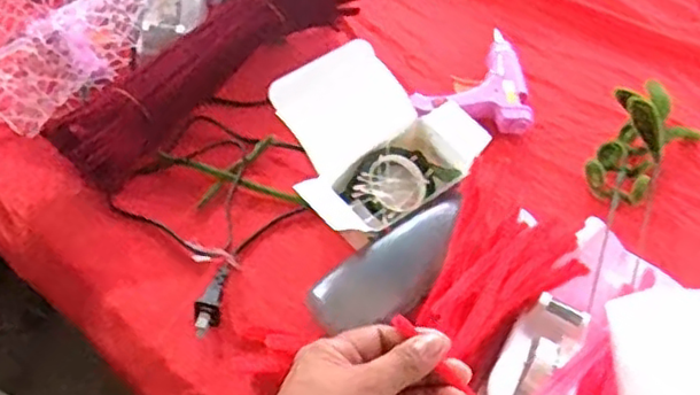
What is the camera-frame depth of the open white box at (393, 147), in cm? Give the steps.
Edges: (296, 69), (429, 201)
Physical size parallel to the image plane ≈ 15.0 cm
Size in the image = √((429 − 296)² + (201 − 69)²) = 187 px
Focal length ≈ 730 px
Depth = focal length × physical size ÷ size in the image = 730 × 15.0 ÷ 187 = 58.6 cm
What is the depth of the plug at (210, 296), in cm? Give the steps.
Edges: (228, 264), (198, 336)
Physical size parallel to the image plane ≈ 5.6 cm
Size in the image = √((228 − 198)² + (336 − 264)²) = 78 px
Depth = focal length × physical size ÷ size in the image = 730 × 5.6 ÷ 78 = 52.4 cm
